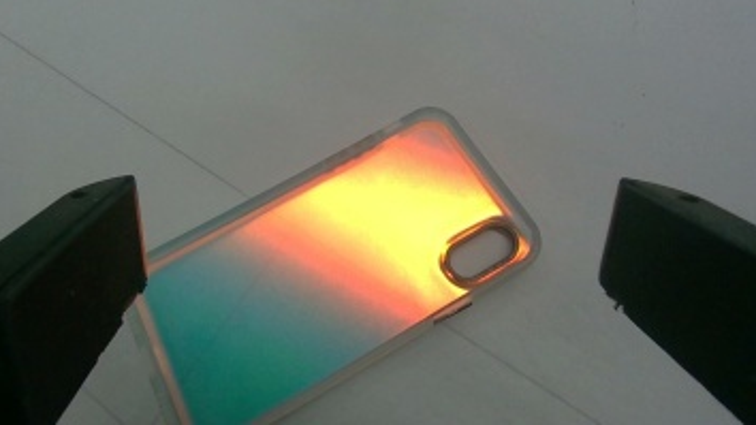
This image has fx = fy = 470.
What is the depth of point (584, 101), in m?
0.20
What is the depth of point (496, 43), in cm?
21.4
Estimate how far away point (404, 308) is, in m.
0.17
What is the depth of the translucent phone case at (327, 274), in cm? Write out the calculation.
Actual size ≈ 15.1 cm
Edge pixels: (157, 365), (500, 182)
Size in pixels = √((500 - 157)² + (365 - 182)²) = 389 px
Distance from the camera = focal length · actual size / size in pixels = 470 · 15.1 / 389 = 18.2 cm
